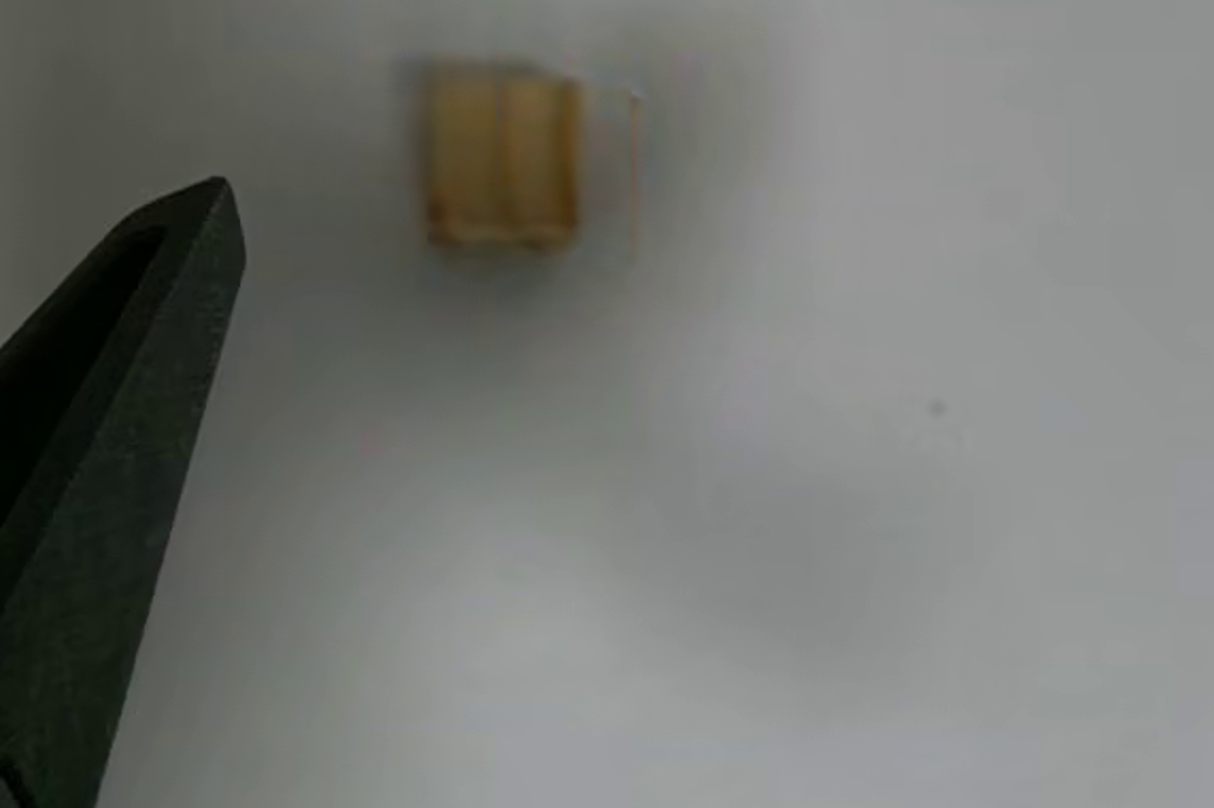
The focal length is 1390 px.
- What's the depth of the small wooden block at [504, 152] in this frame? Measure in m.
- The camera is separated from the small wooden block at [504, 152] by 0.226 meters.
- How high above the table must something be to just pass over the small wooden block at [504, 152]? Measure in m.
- Measured up from the table, the highest point of the small wooden block at [504, 152] is at 0.027 meters.
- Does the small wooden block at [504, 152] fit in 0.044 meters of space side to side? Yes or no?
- yes
